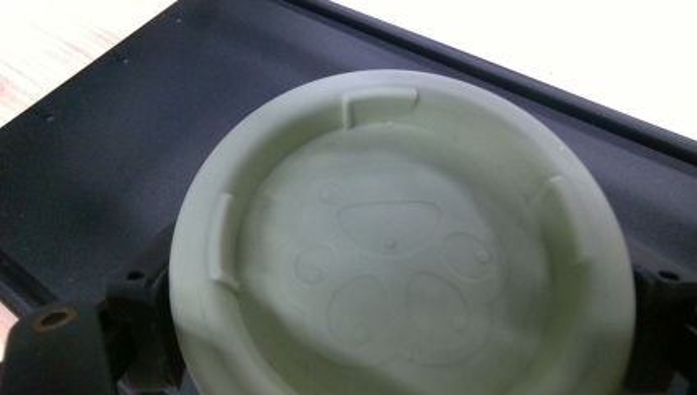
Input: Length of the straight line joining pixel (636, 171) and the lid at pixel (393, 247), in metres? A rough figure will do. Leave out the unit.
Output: 0.14
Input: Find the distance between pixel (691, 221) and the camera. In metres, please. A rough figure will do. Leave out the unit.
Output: 0.14
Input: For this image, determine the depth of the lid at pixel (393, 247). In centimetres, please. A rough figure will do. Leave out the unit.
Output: 6
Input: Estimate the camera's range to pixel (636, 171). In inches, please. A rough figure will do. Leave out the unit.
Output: 6
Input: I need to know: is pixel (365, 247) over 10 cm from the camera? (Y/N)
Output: N
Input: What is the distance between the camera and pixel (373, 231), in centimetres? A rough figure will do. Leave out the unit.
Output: 7
